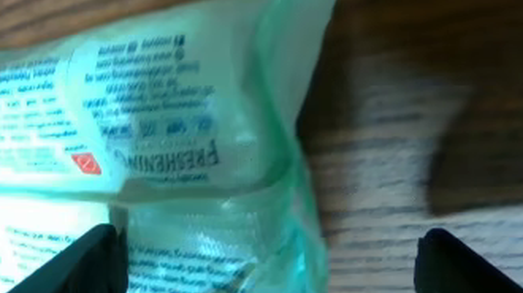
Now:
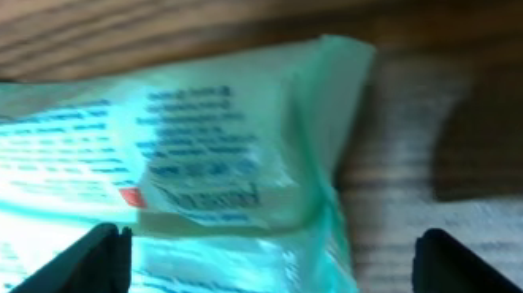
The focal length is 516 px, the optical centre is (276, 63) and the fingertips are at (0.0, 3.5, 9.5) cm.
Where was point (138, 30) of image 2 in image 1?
out of view
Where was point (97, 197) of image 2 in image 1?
[48, 165]
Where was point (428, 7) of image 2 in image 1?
out of view
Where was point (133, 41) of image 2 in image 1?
[85, 2]
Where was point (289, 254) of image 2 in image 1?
[252, 215]
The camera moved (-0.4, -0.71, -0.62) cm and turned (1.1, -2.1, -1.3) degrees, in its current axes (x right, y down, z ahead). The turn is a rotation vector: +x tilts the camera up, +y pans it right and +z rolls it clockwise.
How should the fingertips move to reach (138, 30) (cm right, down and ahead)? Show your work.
In image 1: out of view, so can't triangulate
Depth ≈ 11.9 cm
Right of the camera = (x - centre x) · depth / focal length = (138 - 276) · 11.9 / 516 = -3.2 cm
Down from the camera = (y - centre y) · depth / focal length = (30 - 63) · 11.9 / 516 = -0.8 cm
From the fingertips = (right, down, depth) - fingertips = (-3.2, -0.8, 11.9) - (0.0, 3.5, 9.5) = (-3.2, -4.3, 2.4) cm
Between the fingers? no
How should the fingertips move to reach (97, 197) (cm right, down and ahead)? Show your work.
In image 1: (48, 165)
Lens distortion: small
Without the rotation = (48, 165) rotated by (-1.1, 2.1, 1.3) degrees = (67, 169)
Shift in x = 67 - 97 = -30 px
Pixels from centre = 67 - 276 = -209 px
Depth = (focal length · move right - pixels from centre · move ahead) / shift = (516 · (-0.4) - (-209) · (-0.62)) / (-30) = (-206.4 - 129.58) / (-30) = -335.98 / (-30) = 11.2 cm
Right of the camera = (x - centre x) · depth / focal length = (97 - 276) · 11.2 / 516 = -3.9 cm
Down from the camera = (y - centre y) · depth / focal length = (197 - 63) · 11.2 / 516 = 2.9 cm
From the fingertips = (right, down, depth) - fingertips = (-3.9, 2.9, 11.2) - (0.0, 3.5, 9.5) = (-3.9, -0.6, 1.7) cm
Between the fingers? no
